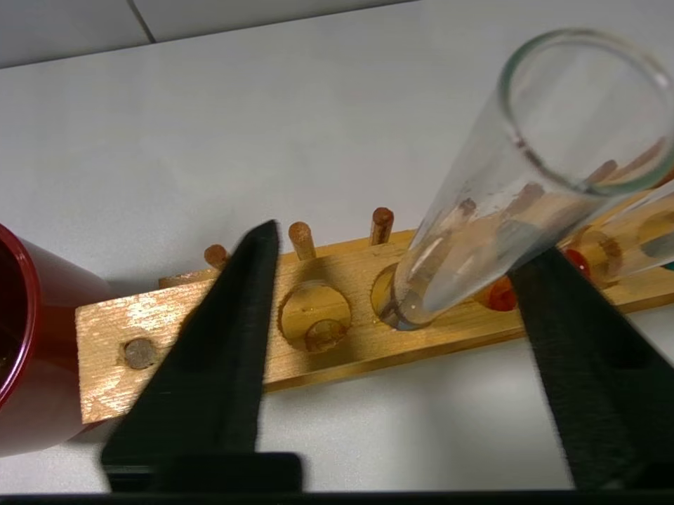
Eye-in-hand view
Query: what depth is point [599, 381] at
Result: 7.2 cm
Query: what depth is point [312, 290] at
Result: 14.0 cm
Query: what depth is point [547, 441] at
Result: 20.1 cm
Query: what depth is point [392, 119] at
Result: 25.7 cm
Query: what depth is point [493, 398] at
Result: 20.8 cm
